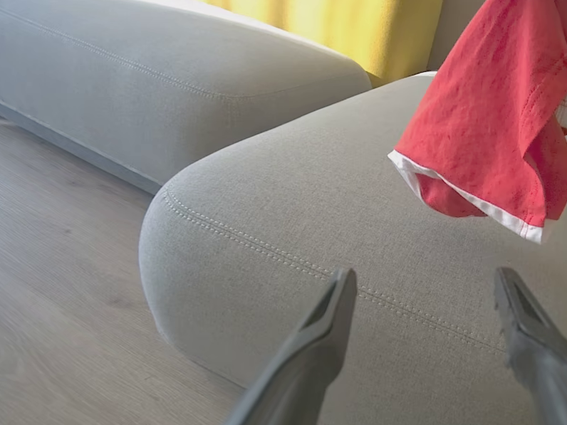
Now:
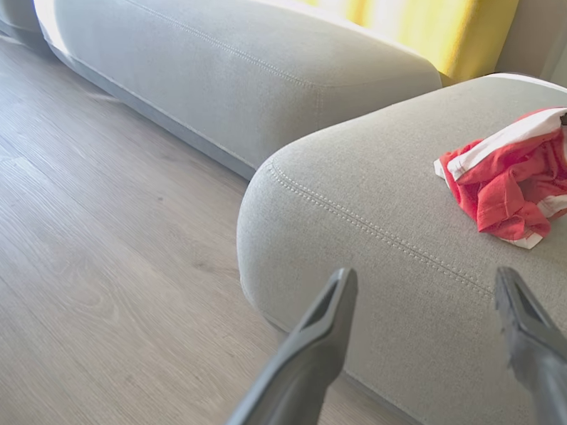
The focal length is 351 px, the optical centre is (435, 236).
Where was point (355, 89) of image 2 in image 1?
[272, 97]
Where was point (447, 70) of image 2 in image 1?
[376, 70]
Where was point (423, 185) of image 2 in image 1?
[335, 201]
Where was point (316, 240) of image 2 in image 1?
[220, 272]
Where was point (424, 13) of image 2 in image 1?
[347, 13]
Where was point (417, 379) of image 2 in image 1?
[347, 405]
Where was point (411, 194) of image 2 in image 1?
[322, 213]
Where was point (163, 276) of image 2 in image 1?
[72, 318]
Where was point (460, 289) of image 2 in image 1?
[377, 311]
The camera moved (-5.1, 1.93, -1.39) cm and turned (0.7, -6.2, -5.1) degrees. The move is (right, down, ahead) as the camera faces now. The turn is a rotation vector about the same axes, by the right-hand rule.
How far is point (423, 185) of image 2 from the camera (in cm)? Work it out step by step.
In image 1: (335, 201)
Lens distortion: small
Corrected for the turn = (335, 201) rotated by (-0.7, 6.2, 5.1) degrees = (378, 199)
Parallax in x = 378 − 423 = -45 px
Pixels from centre = 378 − 435 = -57 px
Depth = (focal length × move right − pixels from centre × move ahead) ÷ parallax = (351 × (-5.1) − (-57) × (-1.39)) ÷ (-45) = (-1790.1 − 79.23) ÷ (-45) = -1869.33 ÷ (-45) = 41.5 cm
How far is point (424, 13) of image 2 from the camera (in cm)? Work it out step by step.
In image 1: (347, 13)
Lens distortion: small
Corrected for the turn = (347, 13) rotated by (-0.7, 6.2, 5.1) degrees = (406, 18)
Parallax in x = 406 − 424 = -18 px
Pixels from centre = 406 − 435 = -29 px
Depth = (focal length × move right − pixels from centre × move ahead) ÷ parallax = (351 × (-5.1) − (-29) × (-1.39)) ÷ (-18) = (-1790.1 − 40.31) ÷ (-18) = -1830.41 ÷ (-18) = 101.7 cm
